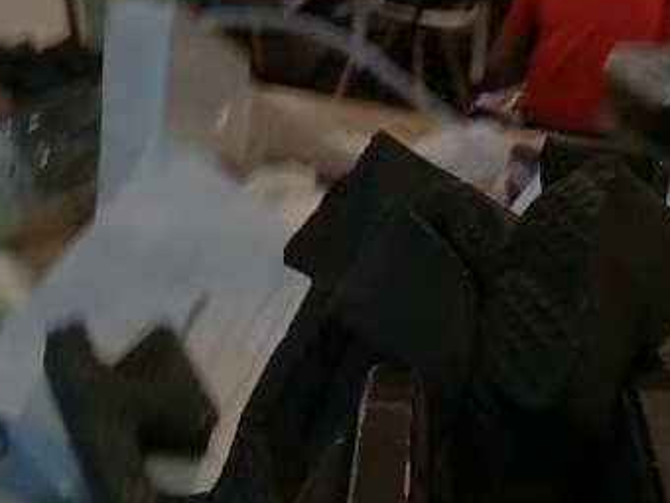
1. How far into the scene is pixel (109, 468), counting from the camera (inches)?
roughly 8.3 inches
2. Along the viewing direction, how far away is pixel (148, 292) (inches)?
roughly 11.1 inches
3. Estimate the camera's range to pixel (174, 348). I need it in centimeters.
roughly 25.7 centimeters
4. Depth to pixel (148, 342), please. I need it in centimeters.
roughly 25.7 centimeters
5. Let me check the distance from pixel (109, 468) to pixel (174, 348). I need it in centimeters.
roughly 5.3 centimeters
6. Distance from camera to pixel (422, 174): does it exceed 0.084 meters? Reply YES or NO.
YES
